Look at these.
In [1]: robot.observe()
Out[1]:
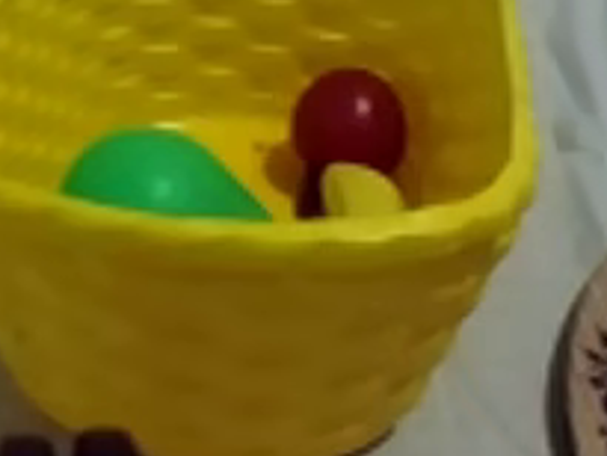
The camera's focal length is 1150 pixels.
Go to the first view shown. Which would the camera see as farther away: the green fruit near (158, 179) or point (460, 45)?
point (460, 45)
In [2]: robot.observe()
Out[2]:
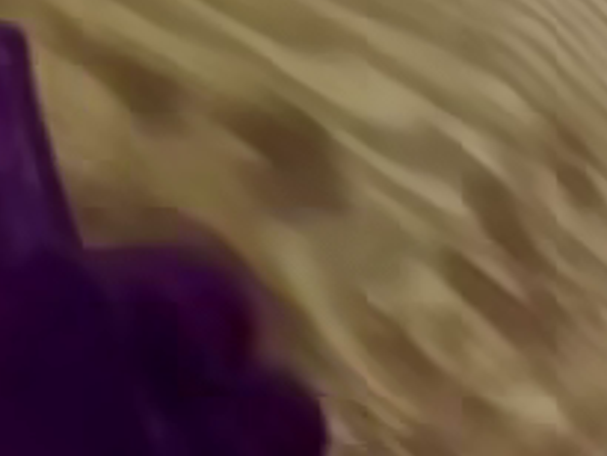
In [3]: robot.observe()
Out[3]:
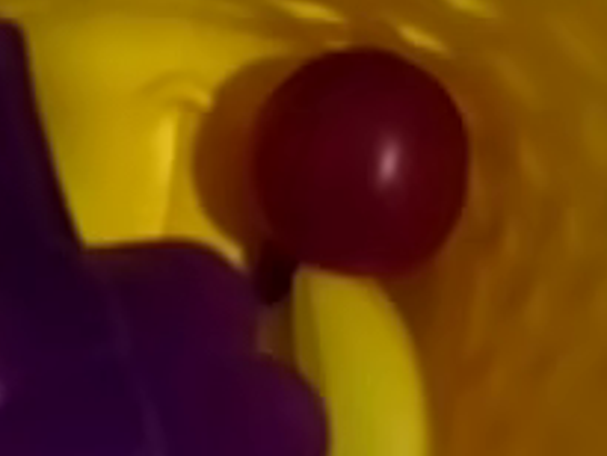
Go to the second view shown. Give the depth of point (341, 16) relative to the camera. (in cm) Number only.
32.1
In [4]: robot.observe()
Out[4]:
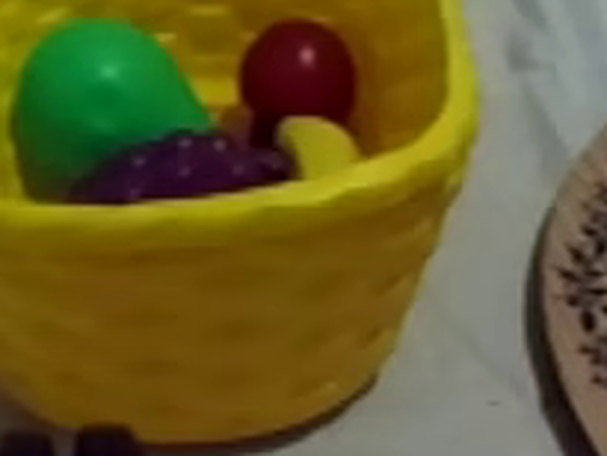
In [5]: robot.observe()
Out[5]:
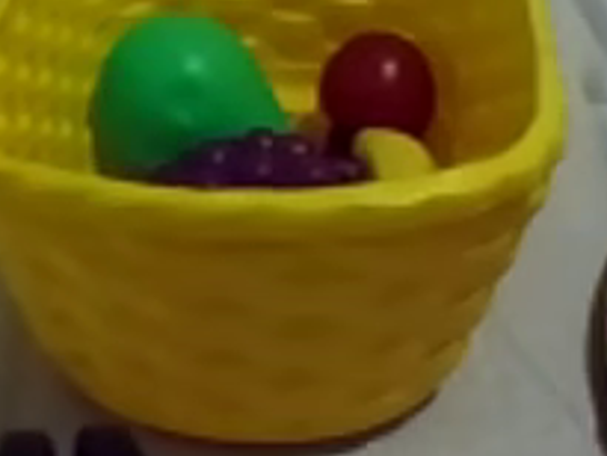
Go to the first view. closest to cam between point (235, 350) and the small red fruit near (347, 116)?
point (235, 350)
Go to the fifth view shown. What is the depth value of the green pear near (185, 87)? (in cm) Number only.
38.7
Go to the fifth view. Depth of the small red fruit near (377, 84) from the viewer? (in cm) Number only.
45.9
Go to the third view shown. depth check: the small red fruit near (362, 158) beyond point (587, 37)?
yes
